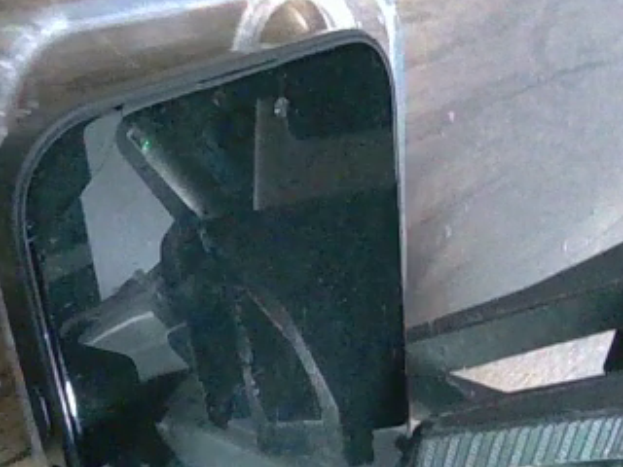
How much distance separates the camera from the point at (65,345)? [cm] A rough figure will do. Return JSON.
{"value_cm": 9}
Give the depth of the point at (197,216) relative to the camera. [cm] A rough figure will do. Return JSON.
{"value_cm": 10}
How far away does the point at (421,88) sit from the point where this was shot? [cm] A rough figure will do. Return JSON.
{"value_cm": 17}
